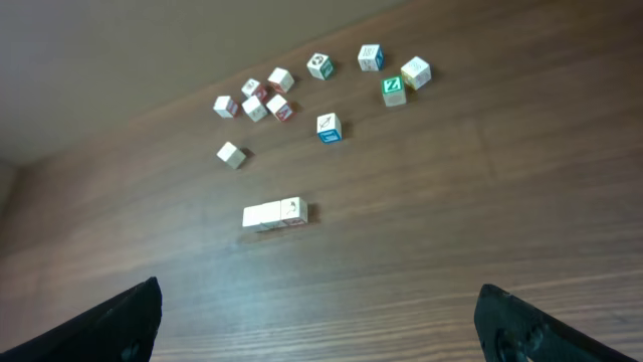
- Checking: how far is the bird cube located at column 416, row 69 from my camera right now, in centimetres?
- I'd estimate 47.7 centimetres.
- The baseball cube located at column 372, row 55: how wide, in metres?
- Roughly 0.042 metres.
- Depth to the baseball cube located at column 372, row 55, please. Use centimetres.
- 52.5 centimetres, roughly.
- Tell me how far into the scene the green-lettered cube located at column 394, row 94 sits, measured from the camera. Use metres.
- 0.481 metres or so.
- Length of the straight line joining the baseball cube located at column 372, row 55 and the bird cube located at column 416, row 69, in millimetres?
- Approximately 84 millimetres.
